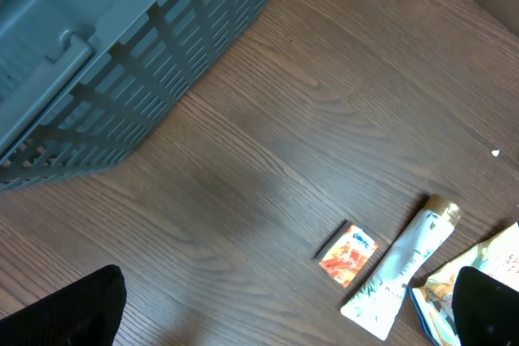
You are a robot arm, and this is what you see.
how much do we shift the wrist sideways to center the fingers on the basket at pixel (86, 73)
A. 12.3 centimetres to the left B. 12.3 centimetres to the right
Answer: A
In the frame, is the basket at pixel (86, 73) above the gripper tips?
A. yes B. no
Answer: A
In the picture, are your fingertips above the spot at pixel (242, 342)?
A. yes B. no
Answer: A
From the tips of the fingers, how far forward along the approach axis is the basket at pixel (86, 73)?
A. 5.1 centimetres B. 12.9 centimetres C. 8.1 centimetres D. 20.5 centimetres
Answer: B
